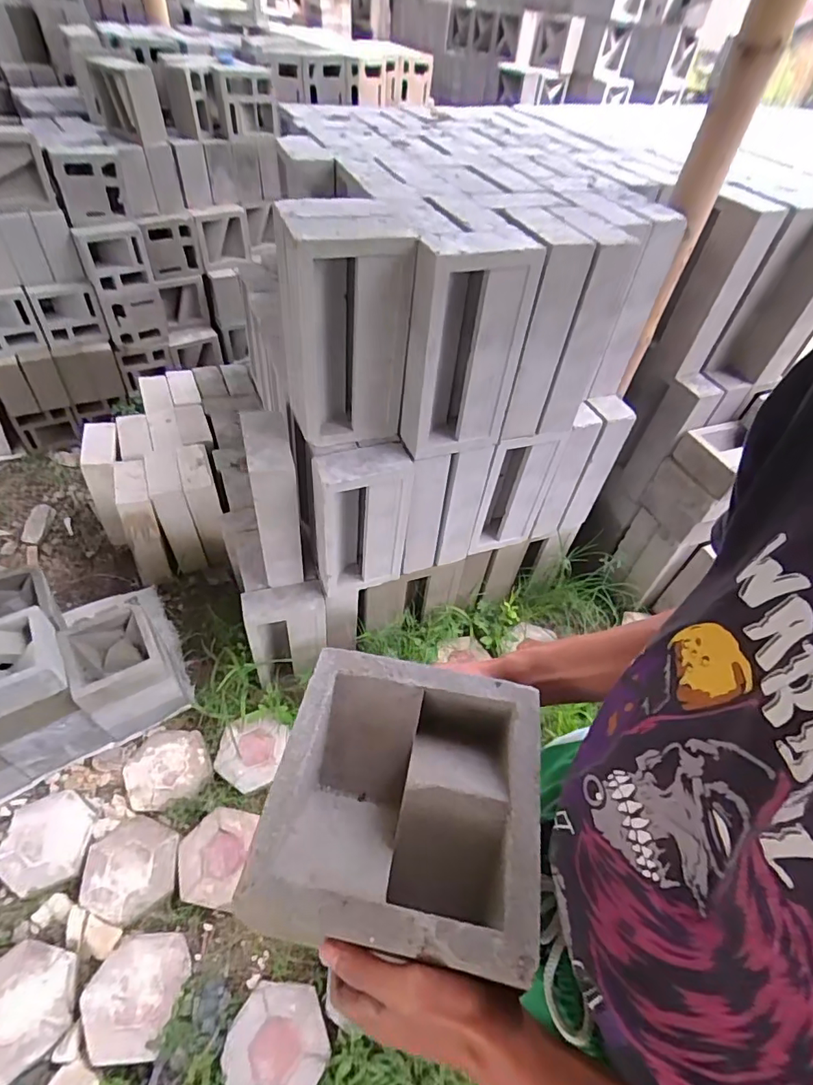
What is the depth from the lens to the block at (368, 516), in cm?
119.0
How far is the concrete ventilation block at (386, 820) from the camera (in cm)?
39.9
